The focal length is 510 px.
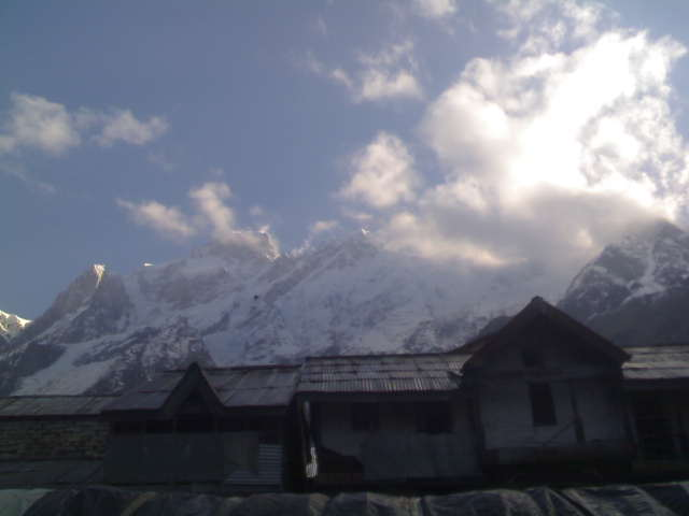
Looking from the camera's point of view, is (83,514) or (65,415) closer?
(83,514)

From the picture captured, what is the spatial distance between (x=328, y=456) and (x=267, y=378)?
13.7ft

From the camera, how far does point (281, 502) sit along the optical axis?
12.2m

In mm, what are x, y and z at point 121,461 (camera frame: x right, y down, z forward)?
(-7801, 7125, 17953)

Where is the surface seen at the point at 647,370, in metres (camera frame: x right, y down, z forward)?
(10.88, 4.04, 18.45)

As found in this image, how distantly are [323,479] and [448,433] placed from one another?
464 cm

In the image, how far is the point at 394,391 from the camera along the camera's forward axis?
17.9m

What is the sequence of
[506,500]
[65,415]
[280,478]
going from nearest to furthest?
[506,500]
[280,478]
[65,415]

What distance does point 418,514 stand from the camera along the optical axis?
11805mm

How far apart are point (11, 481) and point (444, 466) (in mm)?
17267

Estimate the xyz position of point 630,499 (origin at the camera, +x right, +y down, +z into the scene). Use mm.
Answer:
(6446, 5451, 11594)

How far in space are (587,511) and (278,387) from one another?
11.2m

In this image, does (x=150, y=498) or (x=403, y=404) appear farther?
(x=403, y=404)

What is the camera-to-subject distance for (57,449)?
76.6ft

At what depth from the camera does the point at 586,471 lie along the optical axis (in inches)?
689

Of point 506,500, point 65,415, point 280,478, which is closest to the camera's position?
point 506,500

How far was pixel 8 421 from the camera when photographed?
77.6 feet

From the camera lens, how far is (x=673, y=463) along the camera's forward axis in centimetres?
1758

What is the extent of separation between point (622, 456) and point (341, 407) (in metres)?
9.75

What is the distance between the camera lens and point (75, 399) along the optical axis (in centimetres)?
2580

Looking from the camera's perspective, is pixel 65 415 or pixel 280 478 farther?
pixel 65 415

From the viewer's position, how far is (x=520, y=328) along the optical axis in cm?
1838

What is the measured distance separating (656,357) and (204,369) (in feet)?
57.7
